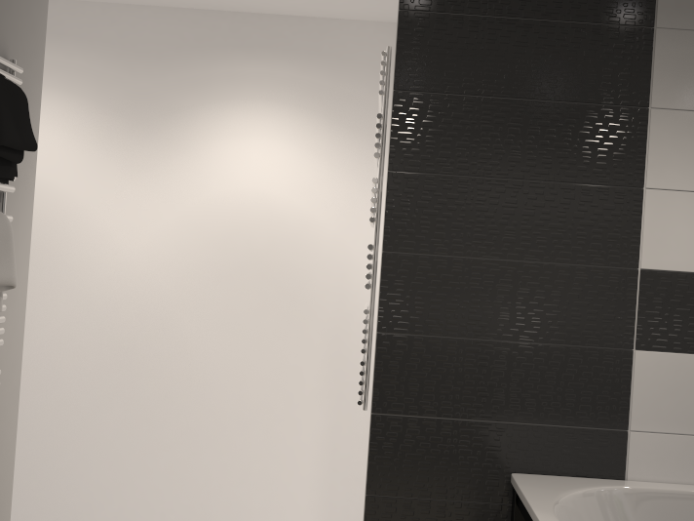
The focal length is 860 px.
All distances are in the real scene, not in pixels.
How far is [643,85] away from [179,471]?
9.05 ft

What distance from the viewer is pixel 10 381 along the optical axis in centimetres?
284

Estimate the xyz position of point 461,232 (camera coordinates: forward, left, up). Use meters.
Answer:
(2.97, -0.40, 0.10)

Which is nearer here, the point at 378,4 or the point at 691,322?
the point at 691,322

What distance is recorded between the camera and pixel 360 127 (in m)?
4.18

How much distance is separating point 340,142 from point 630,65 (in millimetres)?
1601

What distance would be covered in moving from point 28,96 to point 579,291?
6.36 ft

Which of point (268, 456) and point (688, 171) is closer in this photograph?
point (688, 171)

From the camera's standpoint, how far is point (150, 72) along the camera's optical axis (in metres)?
4.22

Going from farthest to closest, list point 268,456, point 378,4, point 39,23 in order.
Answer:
point 268,456 > point 378,4 > point 39,23

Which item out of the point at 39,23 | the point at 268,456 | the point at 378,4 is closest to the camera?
the point at 39,23

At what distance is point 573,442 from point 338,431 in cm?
149

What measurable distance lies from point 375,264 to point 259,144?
1.39 metres

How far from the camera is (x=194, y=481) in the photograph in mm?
4213

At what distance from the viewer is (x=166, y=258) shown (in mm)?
4216

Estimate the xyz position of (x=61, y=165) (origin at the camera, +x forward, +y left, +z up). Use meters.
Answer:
(4.24, 1.38, 0.46)

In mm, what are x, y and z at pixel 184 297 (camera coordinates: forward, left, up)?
(4214, 782, -176)

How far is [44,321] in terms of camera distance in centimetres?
424

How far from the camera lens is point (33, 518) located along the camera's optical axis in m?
4.24

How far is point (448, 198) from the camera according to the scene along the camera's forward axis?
9.76ft

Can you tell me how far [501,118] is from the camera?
297 centimetres

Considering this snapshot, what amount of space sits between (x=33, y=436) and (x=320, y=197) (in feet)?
5.89
